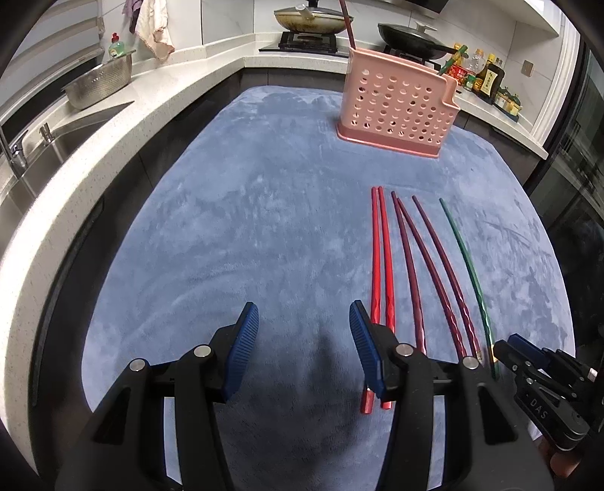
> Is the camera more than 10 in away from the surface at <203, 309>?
No
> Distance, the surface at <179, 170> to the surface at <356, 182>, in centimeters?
23.5
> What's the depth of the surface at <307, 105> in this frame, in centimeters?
40.0
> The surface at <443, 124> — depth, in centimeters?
28.1
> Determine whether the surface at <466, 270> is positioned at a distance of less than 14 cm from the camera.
No
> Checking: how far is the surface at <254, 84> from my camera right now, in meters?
0.617
